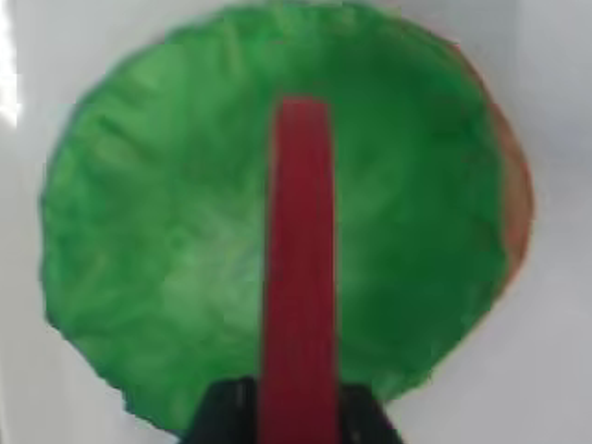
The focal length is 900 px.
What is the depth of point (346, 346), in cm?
23.8
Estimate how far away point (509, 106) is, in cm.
24.4
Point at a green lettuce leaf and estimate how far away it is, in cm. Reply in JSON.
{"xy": [172, 232], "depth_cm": 22.6}
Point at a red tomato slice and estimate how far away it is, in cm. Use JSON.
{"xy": [298, 289], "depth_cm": 10.0}
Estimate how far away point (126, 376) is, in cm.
23.7
